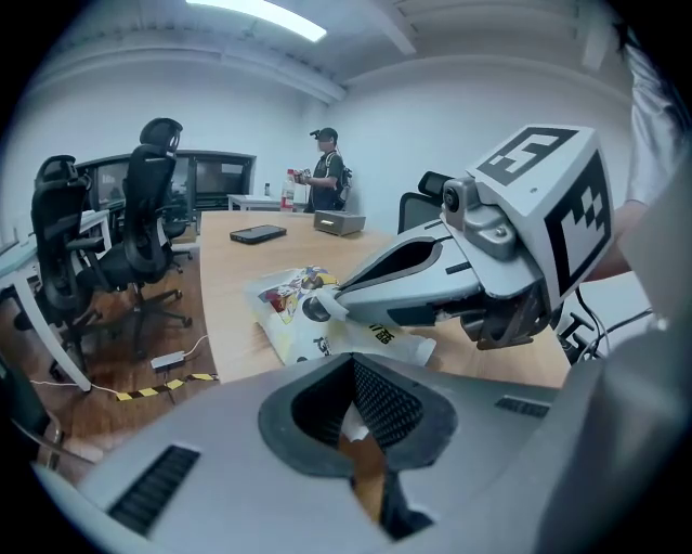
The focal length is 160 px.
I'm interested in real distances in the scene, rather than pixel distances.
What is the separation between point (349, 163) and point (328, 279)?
87.40 inches

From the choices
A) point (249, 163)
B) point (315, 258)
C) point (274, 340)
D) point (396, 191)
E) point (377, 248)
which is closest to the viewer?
point (274, 340)

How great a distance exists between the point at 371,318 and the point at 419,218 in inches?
40.40

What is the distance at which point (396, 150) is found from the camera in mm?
1393

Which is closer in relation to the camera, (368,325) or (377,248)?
(368,325)

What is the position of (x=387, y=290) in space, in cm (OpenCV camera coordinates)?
(2.6, 0.8, 10.3)

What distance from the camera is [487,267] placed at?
7.0 centimetres

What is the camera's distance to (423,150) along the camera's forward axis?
3.993ft

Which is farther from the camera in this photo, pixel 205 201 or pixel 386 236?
pixel 205 201

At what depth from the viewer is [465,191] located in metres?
0.081

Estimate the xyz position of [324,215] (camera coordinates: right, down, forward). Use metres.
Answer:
(-0.074, -0.212, 0.536)

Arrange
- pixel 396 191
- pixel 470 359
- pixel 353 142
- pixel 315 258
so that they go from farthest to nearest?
pixel 353 142
pixel 396 191
pixel 315 258
pixel 470 359

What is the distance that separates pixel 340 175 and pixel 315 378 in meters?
1.774

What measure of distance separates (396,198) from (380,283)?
1732 mm

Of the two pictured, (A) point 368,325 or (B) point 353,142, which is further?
(B) point 353,142

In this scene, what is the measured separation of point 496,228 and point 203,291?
277 mm

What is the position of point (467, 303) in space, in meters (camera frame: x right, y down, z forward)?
(0.070, 0.015, 0.081)

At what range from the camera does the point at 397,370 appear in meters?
0.081

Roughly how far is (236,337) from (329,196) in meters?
1.655

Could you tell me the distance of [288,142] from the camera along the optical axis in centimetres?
208.5

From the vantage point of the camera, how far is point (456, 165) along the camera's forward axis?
1072 millimetres

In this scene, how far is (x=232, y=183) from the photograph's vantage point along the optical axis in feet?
7.387

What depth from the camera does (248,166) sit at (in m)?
2.086
